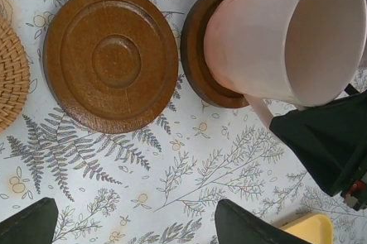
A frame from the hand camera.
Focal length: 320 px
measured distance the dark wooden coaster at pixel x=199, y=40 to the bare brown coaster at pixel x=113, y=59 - 7.9 centimeters
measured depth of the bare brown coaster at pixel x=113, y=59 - 24.9 centimeters
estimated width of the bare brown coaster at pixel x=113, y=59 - 10.7 centimeters
